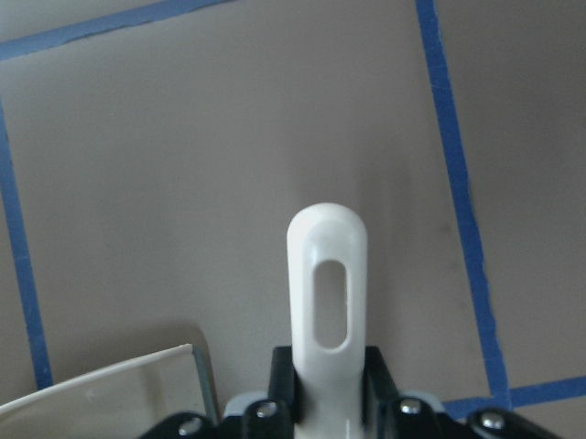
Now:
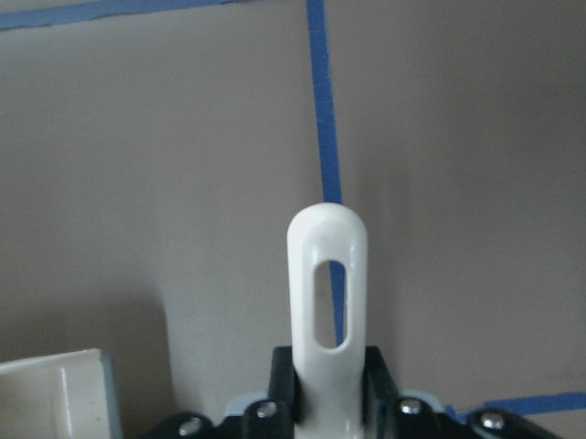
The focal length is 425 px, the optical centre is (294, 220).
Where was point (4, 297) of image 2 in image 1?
[126, 297]
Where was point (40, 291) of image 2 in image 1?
[162, 288]
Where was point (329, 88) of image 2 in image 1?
[439, 53]
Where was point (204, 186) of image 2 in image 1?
[318, 167]
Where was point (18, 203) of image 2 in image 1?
[133, 202]
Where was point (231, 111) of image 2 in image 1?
[339, 87]
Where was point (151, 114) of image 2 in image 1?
[258, 100]
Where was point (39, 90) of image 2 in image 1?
[144, 87]
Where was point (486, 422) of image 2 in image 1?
on the gripper
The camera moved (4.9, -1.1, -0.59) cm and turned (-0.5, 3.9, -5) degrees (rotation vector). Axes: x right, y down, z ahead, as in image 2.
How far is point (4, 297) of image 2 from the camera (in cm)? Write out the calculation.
In image 1: (126, 297)
Lens distortion: small
Without the rotation = (126, 297) rotated by (0.5, -3.9, 5) degrees = (86, 279)
Parallax in x = 86 - 4 = 82 px
Pixels from centre = 86 - 294 = -208 px
Depth = (focal length * move right - pixels from centre * move ahead) / parallax = (425 * 4.9 - (-208) * (-0.59)) / 82 = (2082.5 - 122.72) / 82 = 1959.78 / 82 = 23.9 cm
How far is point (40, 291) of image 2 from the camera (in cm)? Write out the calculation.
In image 1: (162, 288)
Lens distortion: small
Without the rotation = (162, 288) rotated by (0.5, -3.9, 5) degrees = (124, 273)
Parallax in x = 124 - 40 = 84 px
Pixels from centre = 124 - 294 = -170 px
Depth = (focal length * move right - pixels from centre * move ahead) / parallax = (425 * 4.9 - (-170) * (-0.59)) / 84 = (2082.5 - 100.3) / 84 = 1982.2 / 84 = 23.6 cm
